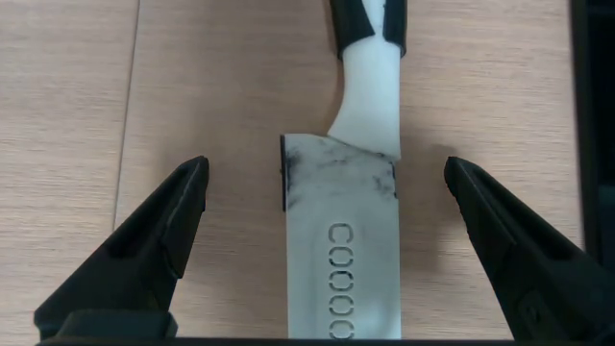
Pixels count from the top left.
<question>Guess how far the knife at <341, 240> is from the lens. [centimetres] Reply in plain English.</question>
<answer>Estimated at 11.8 centimeters.</answer>
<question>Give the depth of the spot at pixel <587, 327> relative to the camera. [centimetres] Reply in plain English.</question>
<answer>Maybe 6.3 centimeters.</answer>
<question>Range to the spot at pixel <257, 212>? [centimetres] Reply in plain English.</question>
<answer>Depth: 13.9 centimeters.</answer>
